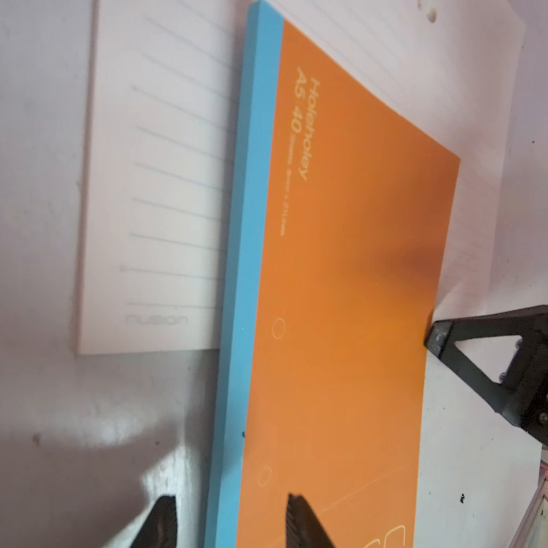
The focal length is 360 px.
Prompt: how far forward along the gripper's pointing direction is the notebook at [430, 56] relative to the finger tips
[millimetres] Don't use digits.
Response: One hundred forty-five millimetres.

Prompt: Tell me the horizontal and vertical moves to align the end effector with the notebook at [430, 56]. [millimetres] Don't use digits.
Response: Right: ninety-eight millimetres, then up: one hundred fifteen millimetres.

